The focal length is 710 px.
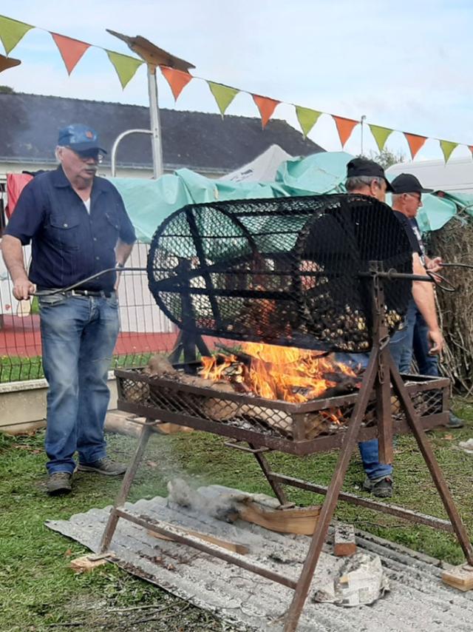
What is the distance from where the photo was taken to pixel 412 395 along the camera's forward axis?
127 inches

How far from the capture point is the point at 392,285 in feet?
10.5

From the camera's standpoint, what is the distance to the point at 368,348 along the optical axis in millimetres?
3025

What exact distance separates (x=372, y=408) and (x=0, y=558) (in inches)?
81.8

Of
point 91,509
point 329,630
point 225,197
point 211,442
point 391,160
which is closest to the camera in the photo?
point 329,630

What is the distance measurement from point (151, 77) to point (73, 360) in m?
4.26

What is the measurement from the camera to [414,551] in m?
3.61

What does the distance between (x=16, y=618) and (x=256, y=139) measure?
107 feet

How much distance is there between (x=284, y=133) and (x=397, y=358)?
107 feet

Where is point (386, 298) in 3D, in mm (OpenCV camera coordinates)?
(673, -78, 3176)

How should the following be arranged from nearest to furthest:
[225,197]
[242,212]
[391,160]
[242,212], [225,197], [391,160]

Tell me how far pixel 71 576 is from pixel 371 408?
1.67m

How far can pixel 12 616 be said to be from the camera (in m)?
3.06

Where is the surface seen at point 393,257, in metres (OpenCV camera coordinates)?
(0.72, -0.27, 3.24)

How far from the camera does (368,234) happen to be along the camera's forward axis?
312cm

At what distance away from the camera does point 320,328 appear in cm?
293

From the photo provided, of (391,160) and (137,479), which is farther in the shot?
(391,160)

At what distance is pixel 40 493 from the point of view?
15.6ft

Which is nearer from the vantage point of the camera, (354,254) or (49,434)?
(354,254)

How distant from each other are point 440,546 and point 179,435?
3.05m

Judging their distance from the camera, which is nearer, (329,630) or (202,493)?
(329,630)

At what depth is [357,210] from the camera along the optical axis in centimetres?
304

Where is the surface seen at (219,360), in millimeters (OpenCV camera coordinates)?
(-92, 236, 3738)
